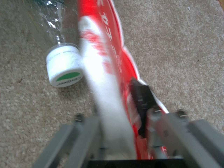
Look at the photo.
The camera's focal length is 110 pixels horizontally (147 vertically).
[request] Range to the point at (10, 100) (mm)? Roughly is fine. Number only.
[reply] 127
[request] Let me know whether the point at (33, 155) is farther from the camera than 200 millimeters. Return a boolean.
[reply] false
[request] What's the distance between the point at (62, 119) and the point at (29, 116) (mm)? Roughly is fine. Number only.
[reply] 35
